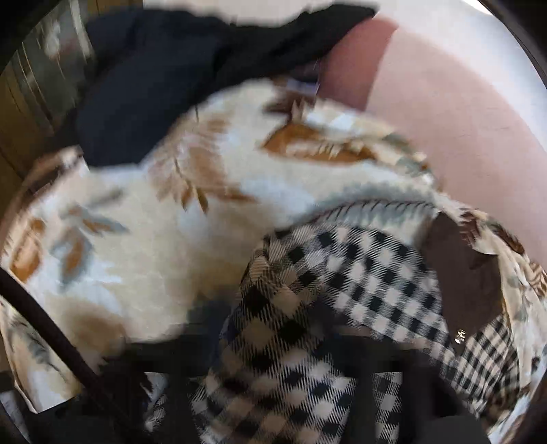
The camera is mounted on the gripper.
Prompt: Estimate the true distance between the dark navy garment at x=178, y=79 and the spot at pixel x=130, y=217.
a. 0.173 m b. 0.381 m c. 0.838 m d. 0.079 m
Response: a.

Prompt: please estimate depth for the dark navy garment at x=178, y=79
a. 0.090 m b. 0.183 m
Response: b.

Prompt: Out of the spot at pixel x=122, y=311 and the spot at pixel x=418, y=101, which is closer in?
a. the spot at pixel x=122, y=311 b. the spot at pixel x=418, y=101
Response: a.

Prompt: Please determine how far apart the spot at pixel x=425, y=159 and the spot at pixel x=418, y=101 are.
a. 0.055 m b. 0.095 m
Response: b.

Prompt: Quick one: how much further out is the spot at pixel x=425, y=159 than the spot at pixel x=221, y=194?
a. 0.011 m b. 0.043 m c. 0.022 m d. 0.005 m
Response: b.

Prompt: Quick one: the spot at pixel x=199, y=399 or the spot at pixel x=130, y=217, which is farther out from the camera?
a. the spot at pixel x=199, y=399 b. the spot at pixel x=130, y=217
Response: b.

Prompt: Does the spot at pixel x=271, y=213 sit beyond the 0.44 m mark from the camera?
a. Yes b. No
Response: b.

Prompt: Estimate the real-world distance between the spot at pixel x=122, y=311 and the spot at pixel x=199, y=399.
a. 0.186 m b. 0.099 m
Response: b.

